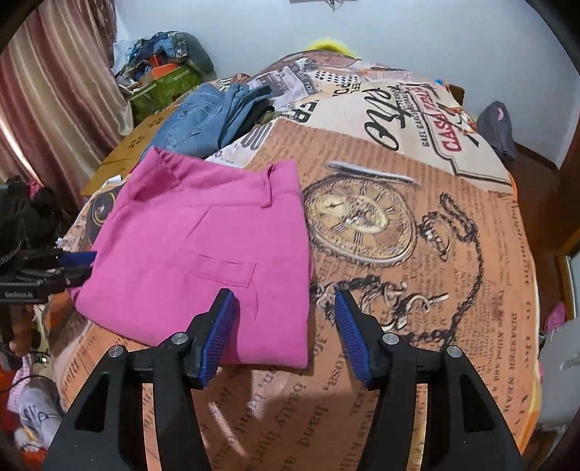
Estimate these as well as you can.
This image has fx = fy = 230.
Between point (331, 217) and point (165, 72), the one lying at greater depth is point (165, 72).
distance from point (270, 329) to point (148, 290) is roughly 9 centimetres
Of point (148, 290) and point (390, 208), the one with the larger depth is point (390, 208).
In this photo, of point (310, 46) and point (270, 329), the more distant one is point (310, 46).
From where the picture was taken, point (348, 137) is about 30 centimetres away.
distance from point (310, 46) to point (348, 137) is roughly 135 centimetres
From point (390, 208) to point (331, 217) it is 8 centimetres.
